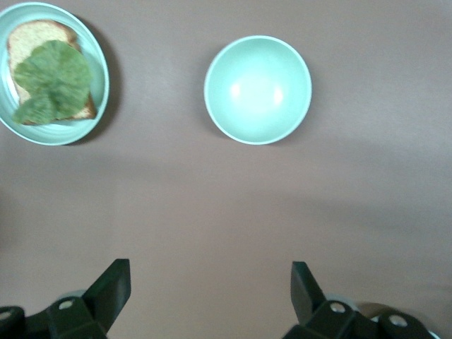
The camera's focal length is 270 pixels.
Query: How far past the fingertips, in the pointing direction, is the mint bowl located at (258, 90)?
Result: 24.1 cm
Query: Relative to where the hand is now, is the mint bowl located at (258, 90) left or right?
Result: Right
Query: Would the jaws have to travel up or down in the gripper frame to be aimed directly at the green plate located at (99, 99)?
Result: Up
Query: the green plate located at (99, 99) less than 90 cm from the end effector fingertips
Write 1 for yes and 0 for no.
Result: 1
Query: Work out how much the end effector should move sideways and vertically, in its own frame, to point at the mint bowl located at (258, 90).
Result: Right: 5.3 cm, up: 16.0 cm
